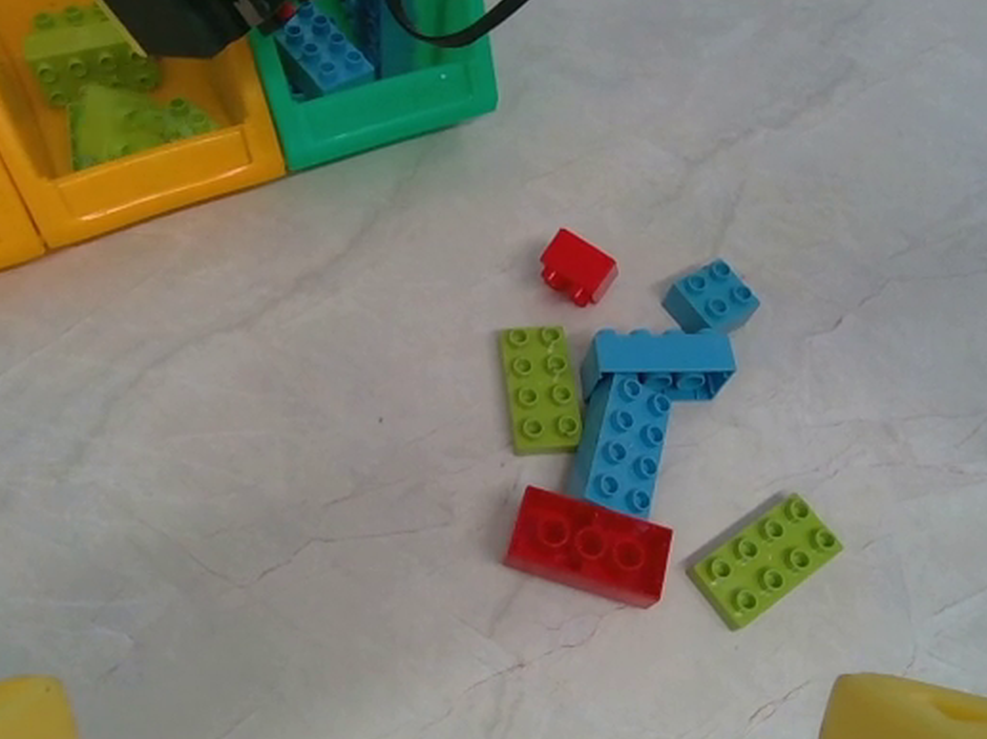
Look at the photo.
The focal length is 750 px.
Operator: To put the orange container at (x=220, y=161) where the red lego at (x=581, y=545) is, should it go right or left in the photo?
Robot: right
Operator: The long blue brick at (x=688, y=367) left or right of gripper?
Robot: right
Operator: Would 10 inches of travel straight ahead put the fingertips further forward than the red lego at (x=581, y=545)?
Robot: yes
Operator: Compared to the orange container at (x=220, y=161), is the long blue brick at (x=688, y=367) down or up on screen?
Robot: down
